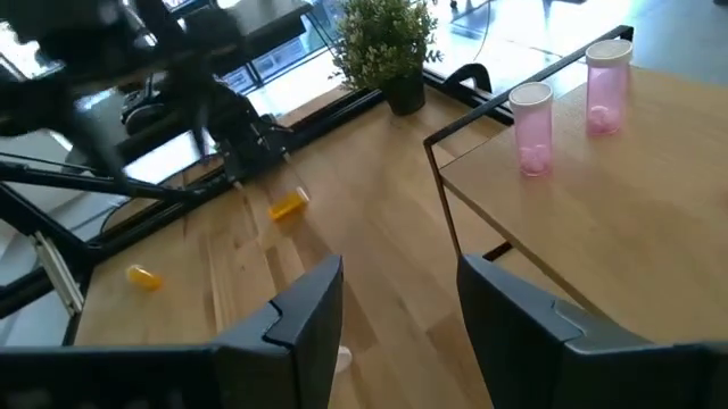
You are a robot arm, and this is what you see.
Longest visible extent of the pink bottle at (610, 52)? (Unit: inches)
It's 2.6 inches long.
